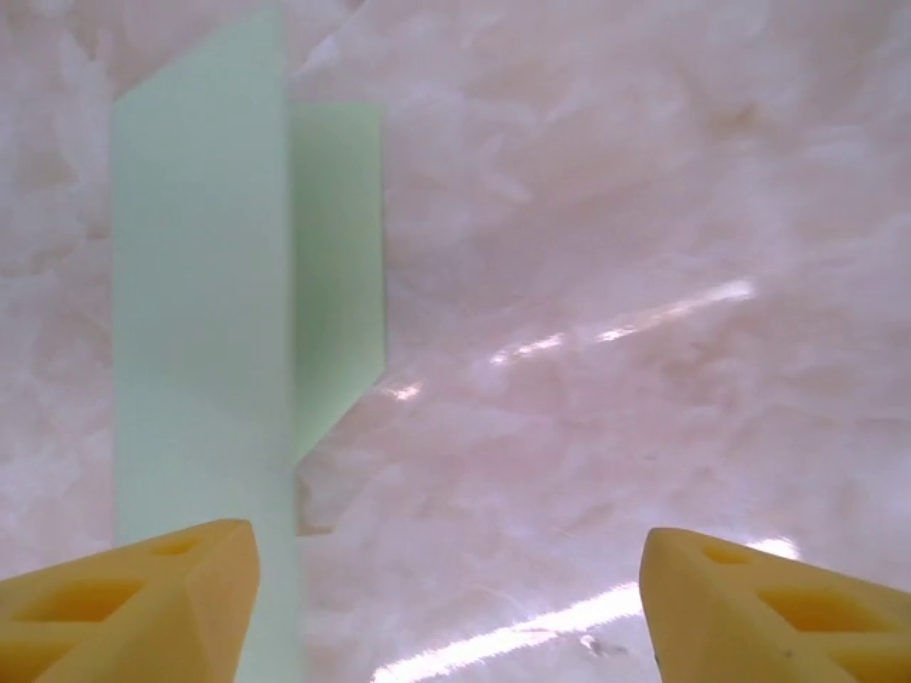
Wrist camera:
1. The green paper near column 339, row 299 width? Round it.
I'd say 3 centimeters.
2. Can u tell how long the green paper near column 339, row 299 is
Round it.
It measures roughly 11 centimeters.
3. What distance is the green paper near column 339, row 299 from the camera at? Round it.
I'd say 20 centimeters.
